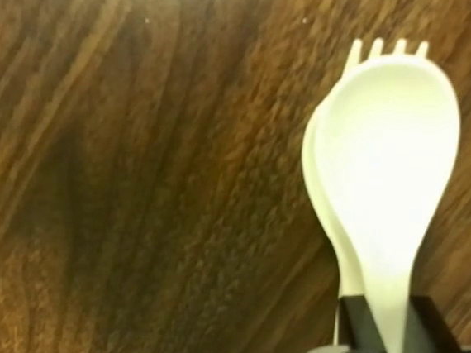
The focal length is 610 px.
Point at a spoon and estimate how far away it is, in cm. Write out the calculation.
Location: (388, 148)
Opposite edges: (306, 186), (432, 218)
Apparent size = √((432 − 306)² + (218 − 186)²) = 130 px
True size ≈ 3.7 cm
Depth = focal length × true size / apparent size = 610 × 3.7 / 130 = 17.4 cm
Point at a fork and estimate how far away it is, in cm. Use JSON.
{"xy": [356, 55], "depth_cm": 17.0}
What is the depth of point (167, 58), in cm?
17.5
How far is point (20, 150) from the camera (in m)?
0.183
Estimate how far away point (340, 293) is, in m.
0.197
